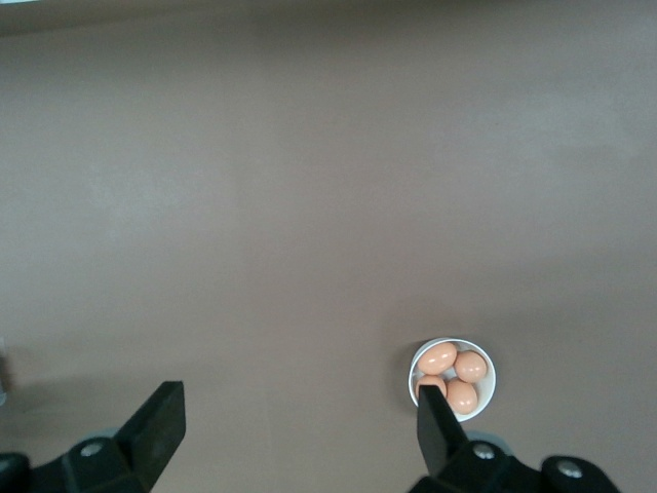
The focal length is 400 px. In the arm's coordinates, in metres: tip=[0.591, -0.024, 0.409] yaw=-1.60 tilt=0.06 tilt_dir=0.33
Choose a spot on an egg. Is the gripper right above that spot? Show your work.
Egg: pixel (438, 356)
Spot straight below the gripper: (327, 272)
Gap right in the image ≈ 0.153 m
Gap up in the image ≈ -0.114 m
Image right, in the arm's axes = (cos(yaw), sin(yaw)) = (cos(-1.60), sin(-1.60)) = (-0.029, -1.000)
Image up, in the arm's axes = (-sin(yaw), cos(yaw)) = (1.000, -0.029)
Move = gap right · image right + gap up · image up = 0.153 · (-0.029, -1.000) + (-0.114) · (1.000, -0.029) = (-0.118, -0.150) m
New position = tip + move = (0.591, -0.024) + (-0.118, -0.150) = (0.473, -0.174) m
Length of the move = √((-0.118)² + (-0.150)²) = 0.191 m
Lined up (within 0.02 m)? 0.191 ≥ 0.02, so no
